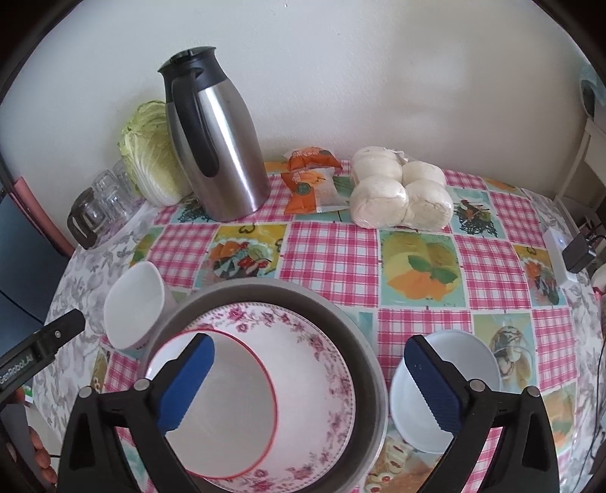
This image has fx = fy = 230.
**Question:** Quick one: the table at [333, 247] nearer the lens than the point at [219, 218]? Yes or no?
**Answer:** Yes.

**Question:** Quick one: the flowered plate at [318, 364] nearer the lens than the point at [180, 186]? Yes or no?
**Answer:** Yes.

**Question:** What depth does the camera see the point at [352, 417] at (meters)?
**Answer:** 0.152 m.

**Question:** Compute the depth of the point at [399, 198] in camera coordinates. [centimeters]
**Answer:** 26.1 cm.

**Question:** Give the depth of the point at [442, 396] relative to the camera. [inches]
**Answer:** 2.6 in.

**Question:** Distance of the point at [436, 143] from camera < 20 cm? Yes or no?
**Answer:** No.

